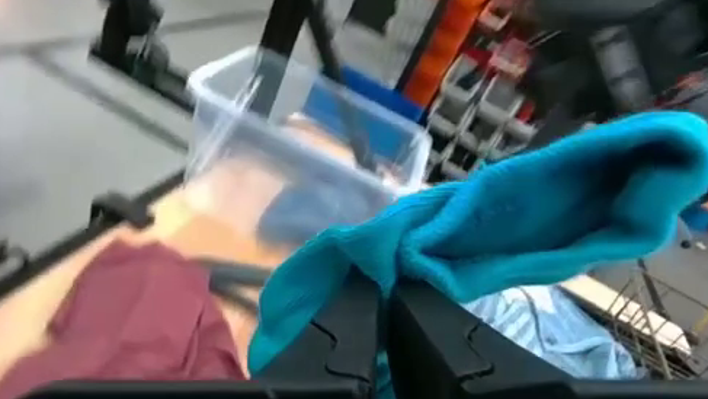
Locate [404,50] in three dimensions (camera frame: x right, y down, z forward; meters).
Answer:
(0.288, -0.860, 2.728)

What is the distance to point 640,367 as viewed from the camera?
19.56 inches

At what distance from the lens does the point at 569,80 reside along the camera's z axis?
0.875ft

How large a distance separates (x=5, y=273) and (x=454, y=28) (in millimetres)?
2498

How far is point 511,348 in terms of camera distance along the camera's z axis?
0.07 meters

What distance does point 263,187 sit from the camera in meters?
0.49

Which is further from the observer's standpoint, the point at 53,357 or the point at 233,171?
the point at 233,171

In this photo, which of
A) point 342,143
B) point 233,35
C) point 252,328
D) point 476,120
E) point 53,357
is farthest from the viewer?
point 233,35

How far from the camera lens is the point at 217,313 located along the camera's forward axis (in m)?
0.42

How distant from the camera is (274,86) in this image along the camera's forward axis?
2.044 ft

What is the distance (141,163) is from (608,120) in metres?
1.95

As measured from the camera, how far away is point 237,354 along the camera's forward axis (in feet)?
1.33

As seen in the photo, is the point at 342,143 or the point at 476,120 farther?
the point at 476,120

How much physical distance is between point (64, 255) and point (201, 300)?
0.446 feet

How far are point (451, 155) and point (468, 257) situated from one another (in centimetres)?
227.3

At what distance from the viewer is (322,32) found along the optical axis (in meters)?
0.59

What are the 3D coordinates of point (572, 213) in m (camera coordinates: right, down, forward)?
(0.046, 0.003, 0.102)

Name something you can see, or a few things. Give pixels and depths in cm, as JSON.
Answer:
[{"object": "teal cloth", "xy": [503, 222], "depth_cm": 10.3}]
